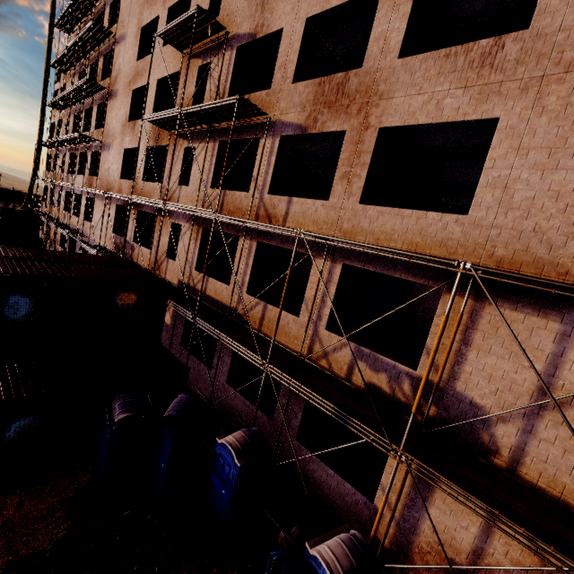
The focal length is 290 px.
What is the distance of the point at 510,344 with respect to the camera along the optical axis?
20.2 ft

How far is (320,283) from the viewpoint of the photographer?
9359 millimetres

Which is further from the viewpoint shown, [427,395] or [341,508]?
[341,508]

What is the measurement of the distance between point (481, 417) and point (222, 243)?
13.1m

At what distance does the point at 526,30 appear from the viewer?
20.3ft

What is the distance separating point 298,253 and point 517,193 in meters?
14.7

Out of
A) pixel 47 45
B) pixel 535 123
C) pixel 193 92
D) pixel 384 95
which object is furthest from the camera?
pixel 47 45

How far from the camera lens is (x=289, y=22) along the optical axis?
1070 centimetres

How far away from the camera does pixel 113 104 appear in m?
22.7

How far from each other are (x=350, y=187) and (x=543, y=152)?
443 cm

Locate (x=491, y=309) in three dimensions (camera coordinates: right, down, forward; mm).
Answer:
(4558, 509, 6383)

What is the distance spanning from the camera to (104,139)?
77.9 feet

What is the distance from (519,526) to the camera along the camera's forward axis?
462 cm

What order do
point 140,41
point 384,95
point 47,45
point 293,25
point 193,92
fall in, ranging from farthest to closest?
1. point 47,45
2. point 140,41
3. point 193,92
4. point 293,25
5. point 384,95

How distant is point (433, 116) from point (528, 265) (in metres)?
4.32

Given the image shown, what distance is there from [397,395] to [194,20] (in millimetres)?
16948

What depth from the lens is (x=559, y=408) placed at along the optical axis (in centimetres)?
434

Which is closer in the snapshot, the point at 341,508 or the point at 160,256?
the point at 341,508

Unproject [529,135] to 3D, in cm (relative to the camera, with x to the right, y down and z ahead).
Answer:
(513, -320, 607)

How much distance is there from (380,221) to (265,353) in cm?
529

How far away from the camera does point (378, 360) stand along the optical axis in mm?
8023

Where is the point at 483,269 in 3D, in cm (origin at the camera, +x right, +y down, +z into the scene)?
(346, -31, 505)

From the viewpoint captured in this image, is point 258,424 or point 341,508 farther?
point 258,424
